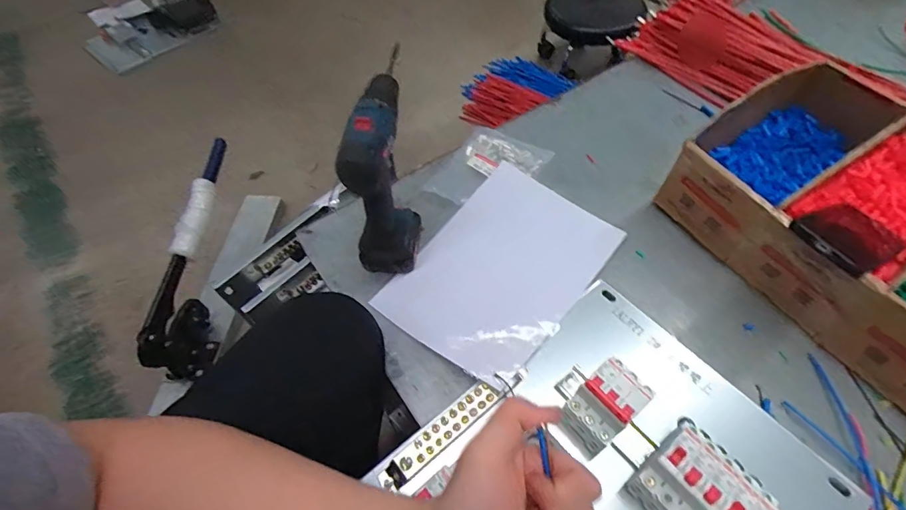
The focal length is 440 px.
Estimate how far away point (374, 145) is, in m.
0.481
